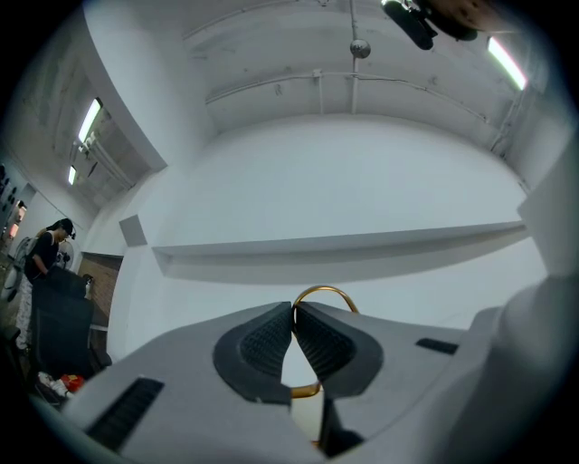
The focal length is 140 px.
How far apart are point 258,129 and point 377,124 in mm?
1242

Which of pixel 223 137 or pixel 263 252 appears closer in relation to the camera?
pixel 263 252

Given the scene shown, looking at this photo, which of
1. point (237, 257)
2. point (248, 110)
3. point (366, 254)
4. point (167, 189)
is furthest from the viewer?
point (248, 110)

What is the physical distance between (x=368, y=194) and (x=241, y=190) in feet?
2.182

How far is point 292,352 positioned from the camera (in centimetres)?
44.0

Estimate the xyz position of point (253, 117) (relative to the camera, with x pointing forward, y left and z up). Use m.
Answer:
(1.361, 0.466, 1.414)

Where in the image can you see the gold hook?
(324, 288)

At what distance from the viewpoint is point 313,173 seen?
70.4cm

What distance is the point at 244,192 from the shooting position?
71.4 cm

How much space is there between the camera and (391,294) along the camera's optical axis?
481 mm

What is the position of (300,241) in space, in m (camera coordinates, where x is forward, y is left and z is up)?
(0.535, -0.037, -0.039)

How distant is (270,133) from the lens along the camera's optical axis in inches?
44.08

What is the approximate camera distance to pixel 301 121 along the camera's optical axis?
1.190 metres

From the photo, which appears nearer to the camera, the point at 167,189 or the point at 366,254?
the point at 366,254

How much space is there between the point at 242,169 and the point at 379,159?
2.908 ft

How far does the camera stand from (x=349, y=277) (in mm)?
556

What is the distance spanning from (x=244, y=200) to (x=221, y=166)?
53.5 cm

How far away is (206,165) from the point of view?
1010 millimetres
